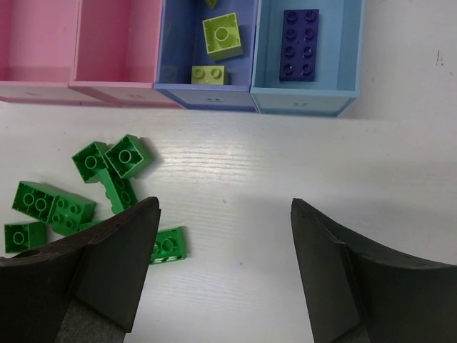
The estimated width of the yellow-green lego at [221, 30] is 0.031 m.
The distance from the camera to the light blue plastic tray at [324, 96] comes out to 0.195 m.
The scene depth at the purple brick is 0.253 m.
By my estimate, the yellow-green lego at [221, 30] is 0.255 m from the camera.
